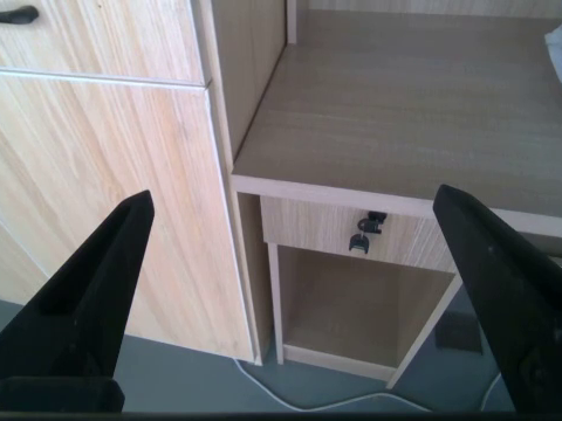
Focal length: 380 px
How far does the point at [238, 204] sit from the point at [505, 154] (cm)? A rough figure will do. 32 cm
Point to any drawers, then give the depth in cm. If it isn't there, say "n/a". [35, 105], 41 cm
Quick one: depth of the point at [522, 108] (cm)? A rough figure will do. 51 cm
